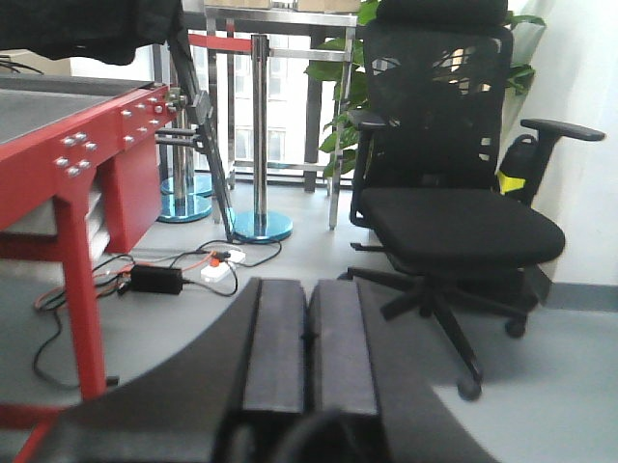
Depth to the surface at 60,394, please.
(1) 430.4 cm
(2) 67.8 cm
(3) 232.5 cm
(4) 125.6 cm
4
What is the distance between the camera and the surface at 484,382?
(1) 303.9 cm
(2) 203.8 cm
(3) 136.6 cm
3
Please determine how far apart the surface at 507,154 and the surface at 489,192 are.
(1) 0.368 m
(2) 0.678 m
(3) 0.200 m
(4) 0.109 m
3
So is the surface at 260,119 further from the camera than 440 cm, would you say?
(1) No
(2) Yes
1
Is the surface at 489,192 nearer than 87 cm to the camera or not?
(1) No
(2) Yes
1
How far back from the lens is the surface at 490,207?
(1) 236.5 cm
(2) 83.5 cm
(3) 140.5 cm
3
